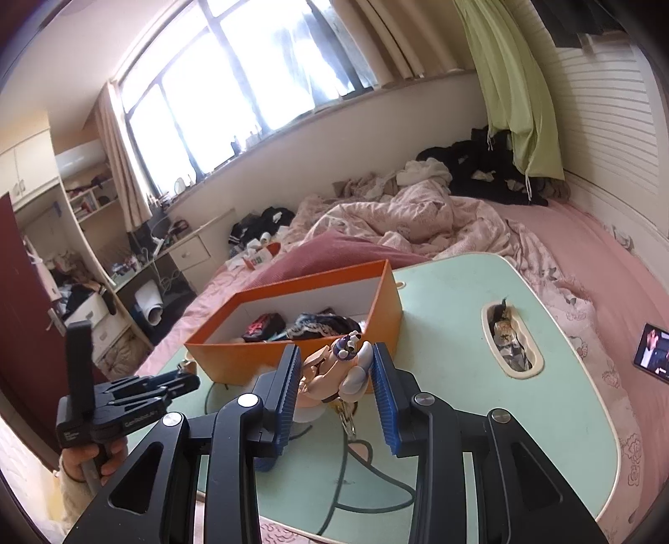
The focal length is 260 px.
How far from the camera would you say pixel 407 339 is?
0.829 ft

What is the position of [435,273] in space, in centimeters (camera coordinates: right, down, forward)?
(14.1, -1.6, 34.3)

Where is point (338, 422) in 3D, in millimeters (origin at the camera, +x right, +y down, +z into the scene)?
(3, 114, 192)

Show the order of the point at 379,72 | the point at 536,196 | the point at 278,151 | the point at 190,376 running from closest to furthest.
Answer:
1. the point at 190,376
2. the point at 536,196
3. the point at 379,72
4. the point at 278,151

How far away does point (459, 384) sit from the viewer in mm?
179

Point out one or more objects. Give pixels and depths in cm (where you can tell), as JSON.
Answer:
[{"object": "small figurine keychain", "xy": [334, 368], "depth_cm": 10.5}, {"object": "phone", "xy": [652, 351]}, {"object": "orange box", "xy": [234, 364], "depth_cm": 25.1}]

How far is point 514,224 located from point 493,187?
1.266 feet

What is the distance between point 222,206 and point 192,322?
3.241 feet

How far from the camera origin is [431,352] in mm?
222

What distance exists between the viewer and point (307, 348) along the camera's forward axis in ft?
0.639

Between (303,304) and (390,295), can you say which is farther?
(303,304)

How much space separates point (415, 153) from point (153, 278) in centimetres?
209.9

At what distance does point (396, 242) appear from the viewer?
639 mm

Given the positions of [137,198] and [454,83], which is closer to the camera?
[454,83]

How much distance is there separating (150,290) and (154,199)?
2.615ft

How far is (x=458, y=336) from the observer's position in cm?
22.5

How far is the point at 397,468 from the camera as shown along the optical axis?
138mm

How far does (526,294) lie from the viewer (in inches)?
8.84
